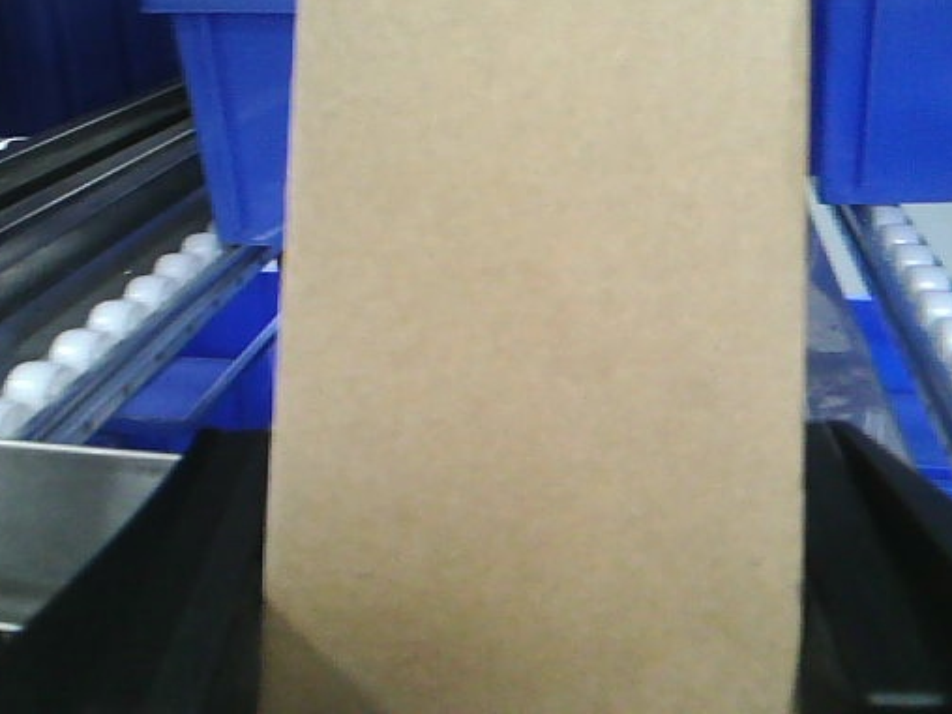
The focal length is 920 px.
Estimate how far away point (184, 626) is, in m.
0.074
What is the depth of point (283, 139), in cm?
61.2
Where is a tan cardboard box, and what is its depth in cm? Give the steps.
Pixel: (538, 267)
Endpoints: (285, 261), (804, 267)
Apparent span = sqrt((804 - 285)**2 + (267 - 261)**2) = 519 px
True span ~ 4.8 cm
Distance = focal length * true span / apparent span = 920 * 4.8 / 519 = 8.5 cm
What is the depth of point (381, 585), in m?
0.085
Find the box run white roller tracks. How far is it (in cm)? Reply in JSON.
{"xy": [81, 351], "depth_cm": 49.7}
